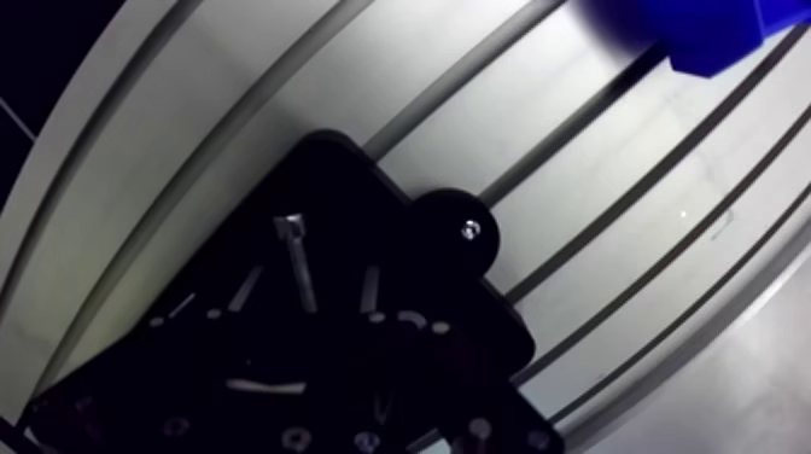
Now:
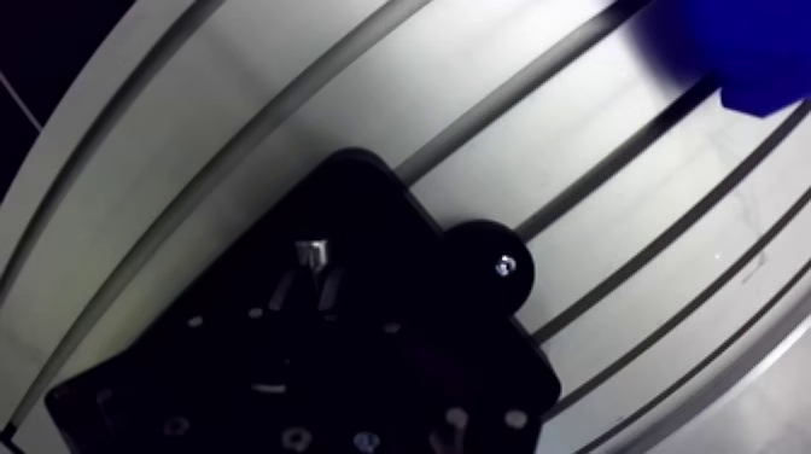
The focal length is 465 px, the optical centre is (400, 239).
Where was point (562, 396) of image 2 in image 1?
[538, 356]
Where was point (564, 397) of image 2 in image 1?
[539, 357]
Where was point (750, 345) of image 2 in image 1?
[726, 301]
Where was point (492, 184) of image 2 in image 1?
[455, 154]
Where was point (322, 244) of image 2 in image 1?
[298, 218]
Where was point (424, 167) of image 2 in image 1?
[390, 142]
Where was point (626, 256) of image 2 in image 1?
[591, 216]
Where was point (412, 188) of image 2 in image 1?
[379, 163]
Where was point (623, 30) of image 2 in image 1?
[569, 6]
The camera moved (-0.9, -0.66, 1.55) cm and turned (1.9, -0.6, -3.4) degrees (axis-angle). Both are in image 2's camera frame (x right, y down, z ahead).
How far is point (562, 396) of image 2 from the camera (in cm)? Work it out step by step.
Same point in image 1: (538, 356)
Lens distortion: too large to triangulate
Estimated depth: about 22.4 cm
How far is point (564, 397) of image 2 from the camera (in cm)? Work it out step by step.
Same point in image 1: (539, 357)
Lens distortion: too large to triangulate
Estimated depth: about 22.5 cm
